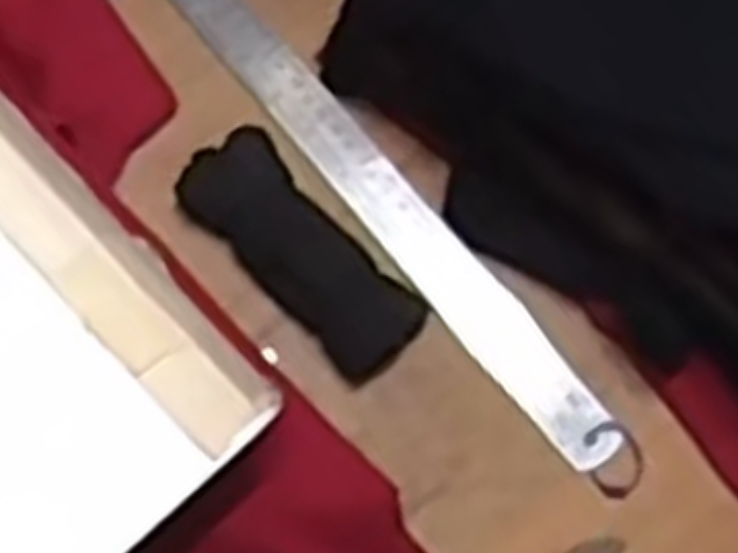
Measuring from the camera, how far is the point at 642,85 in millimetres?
683

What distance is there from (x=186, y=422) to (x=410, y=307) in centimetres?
19.7

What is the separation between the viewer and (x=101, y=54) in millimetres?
767

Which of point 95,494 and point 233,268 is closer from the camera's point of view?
point 95,494

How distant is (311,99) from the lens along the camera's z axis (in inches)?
30.32

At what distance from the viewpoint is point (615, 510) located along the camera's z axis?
2.385 ft

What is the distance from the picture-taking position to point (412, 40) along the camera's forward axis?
2.420ft

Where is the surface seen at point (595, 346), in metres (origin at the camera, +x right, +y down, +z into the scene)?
(0.104, 0.032, 0.747)

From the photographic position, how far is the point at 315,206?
29.51 inches

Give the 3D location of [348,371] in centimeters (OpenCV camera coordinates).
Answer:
(-0.9, 4.3, 72.7)

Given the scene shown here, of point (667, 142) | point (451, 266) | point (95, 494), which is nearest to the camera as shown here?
point (95, 494)

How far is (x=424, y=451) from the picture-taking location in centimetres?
72.8

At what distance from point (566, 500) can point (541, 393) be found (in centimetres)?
5.0

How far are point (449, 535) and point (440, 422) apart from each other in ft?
0.17

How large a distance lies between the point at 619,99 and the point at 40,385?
279mm

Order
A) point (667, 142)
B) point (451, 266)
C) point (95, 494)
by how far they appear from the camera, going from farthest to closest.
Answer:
point (451, 266) > point (667, 142) > point (95, 494)

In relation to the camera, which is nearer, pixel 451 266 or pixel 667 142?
pixel 667 142

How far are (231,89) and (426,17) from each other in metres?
0.11

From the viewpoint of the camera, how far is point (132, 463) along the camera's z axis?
1.821ft

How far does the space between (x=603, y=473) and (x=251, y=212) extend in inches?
7.91

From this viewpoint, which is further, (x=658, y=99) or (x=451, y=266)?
(x=451, y=266)

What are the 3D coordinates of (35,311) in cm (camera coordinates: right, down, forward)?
(-11.9, 1.2, 56.8)

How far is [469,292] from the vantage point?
747 millimetres
